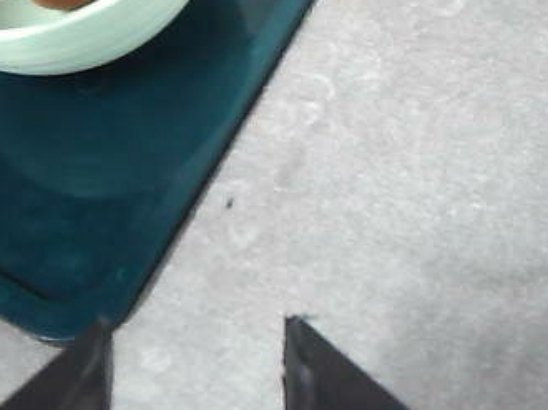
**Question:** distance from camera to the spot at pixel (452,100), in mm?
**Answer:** It's roughly 276 millimeters from the lens.

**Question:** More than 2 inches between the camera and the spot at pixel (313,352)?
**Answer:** yep

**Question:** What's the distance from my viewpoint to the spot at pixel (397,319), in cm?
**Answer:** The spot at pixel (397,319) sits about 24.7 centimeters away.

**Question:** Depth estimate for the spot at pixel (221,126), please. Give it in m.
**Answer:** Depth: 0.272 meters.

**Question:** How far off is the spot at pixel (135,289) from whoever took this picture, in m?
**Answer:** I'd say 0.248 meters.

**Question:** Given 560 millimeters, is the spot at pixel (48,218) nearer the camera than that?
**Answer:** yep

